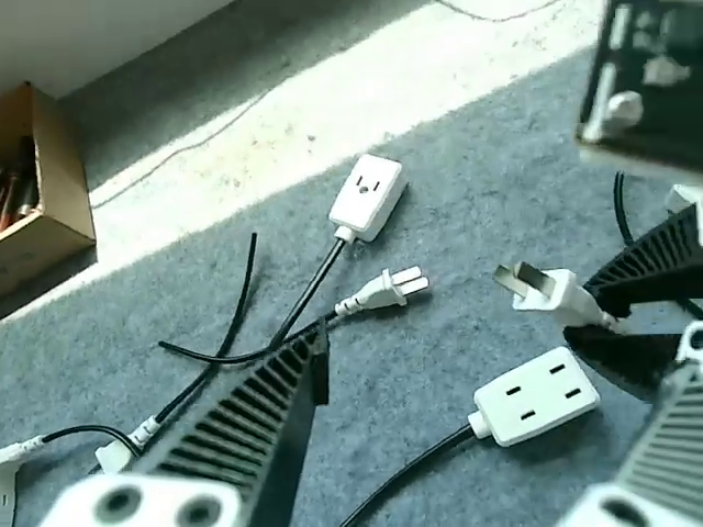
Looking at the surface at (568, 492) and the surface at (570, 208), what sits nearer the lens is the surface at (568, 492).
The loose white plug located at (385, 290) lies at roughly 10.9 inches from the camera.
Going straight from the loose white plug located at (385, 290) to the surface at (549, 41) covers 7.3 inches.
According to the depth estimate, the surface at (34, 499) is 12.0 inches from the camera.
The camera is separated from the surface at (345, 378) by 10.7 inches.
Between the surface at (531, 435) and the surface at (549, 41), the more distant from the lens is the surface at (549, 41).
